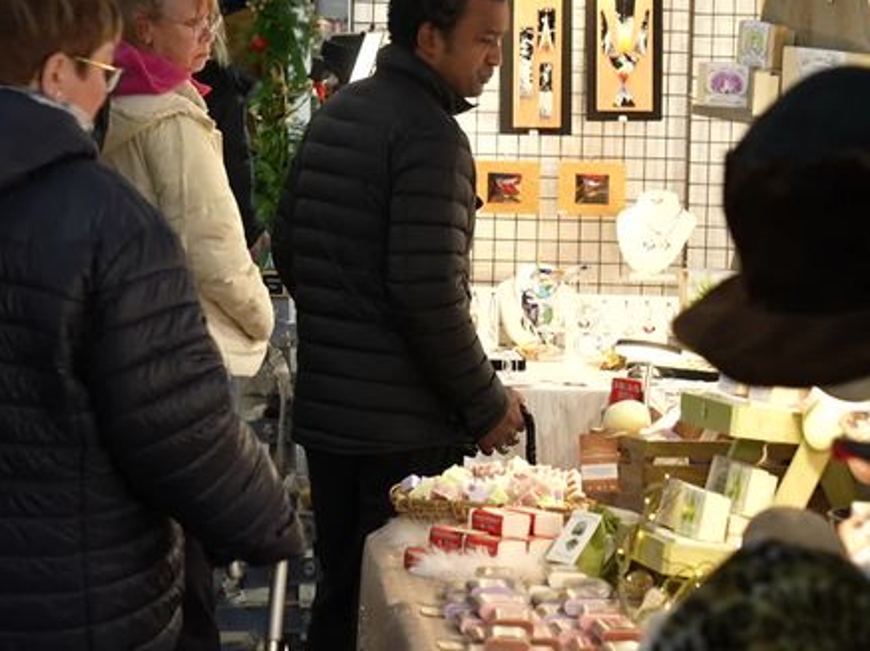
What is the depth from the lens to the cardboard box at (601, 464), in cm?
423.4
